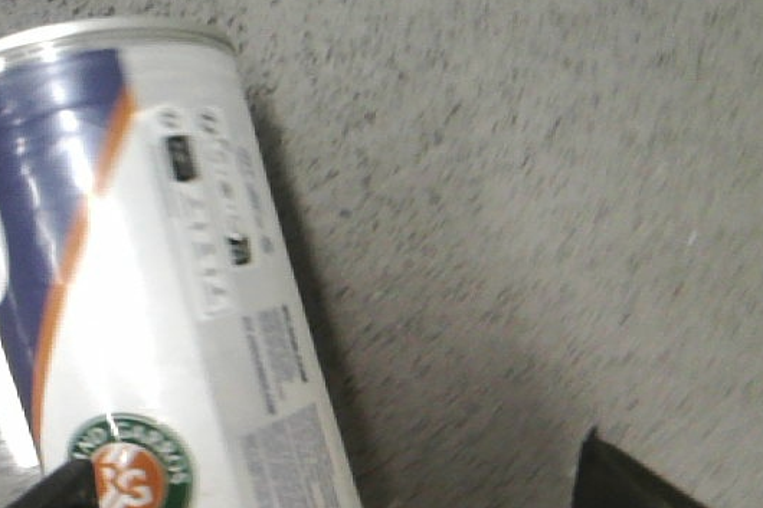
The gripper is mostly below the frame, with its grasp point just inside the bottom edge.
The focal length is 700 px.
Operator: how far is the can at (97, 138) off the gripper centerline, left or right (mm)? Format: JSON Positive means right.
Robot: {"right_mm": -44}
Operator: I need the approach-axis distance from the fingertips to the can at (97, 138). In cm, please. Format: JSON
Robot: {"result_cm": 4}
